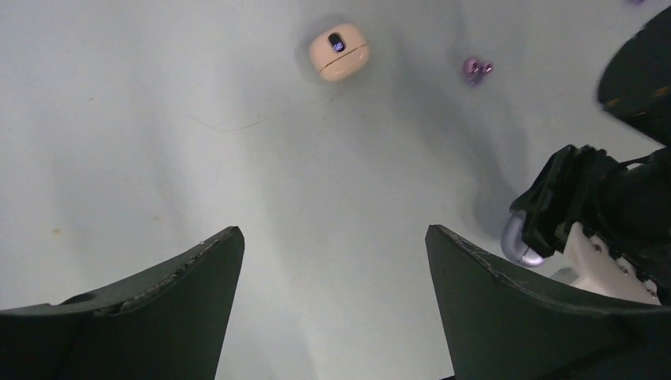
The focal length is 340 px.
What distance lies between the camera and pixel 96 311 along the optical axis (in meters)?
0.061

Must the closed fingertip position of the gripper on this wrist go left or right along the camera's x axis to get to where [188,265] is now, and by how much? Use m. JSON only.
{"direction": "left", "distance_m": 0.041}

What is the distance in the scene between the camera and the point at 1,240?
0.324 m

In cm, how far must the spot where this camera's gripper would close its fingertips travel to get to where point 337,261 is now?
20.0

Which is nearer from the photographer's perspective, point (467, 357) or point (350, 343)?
point (467, 357)

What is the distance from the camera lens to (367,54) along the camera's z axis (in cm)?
32.1

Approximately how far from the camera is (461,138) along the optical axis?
34.5cm

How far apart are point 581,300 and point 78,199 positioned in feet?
1.300

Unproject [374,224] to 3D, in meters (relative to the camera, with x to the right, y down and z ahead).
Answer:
(0.037, 0.034, 0.343)

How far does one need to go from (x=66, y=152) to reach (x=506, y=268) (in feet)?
1.276

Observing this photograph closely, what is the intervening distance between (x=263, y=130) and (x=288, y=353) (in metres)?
0.225

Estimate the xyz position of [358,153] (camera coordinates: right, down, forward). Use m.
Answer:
(0.020, -0.036, 0.340)

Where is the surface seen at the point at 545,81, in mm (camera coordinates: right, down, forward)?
(214, -113, 348)

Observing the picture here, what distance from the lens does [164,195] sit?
1.086 ft

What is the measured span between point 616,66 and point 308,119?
0.787ft

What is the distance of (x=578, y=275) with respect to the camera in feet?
0.665

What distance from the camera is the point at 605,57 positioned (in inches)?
13.81

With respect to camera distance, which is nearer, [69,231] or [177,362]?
[177,362]

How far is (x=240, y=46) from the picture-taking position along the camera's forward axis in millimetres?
330

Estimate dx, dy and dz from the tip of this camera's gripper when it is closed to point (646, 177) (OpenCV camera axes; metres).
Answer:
(0.179, -0.026, 0.044)

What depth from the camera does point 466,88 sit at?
344 millimetres

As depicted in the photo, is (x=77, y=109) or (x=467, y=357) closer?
(x=467, y=357)

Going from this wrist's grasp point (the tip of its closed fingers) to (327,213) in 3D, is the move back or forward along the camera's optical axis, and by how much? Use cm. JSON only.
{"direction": "forward", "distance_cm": 19.1}

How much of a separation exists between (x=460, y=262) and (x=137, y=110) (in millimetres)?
335

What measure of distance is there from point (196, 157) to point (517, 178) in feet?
1.066
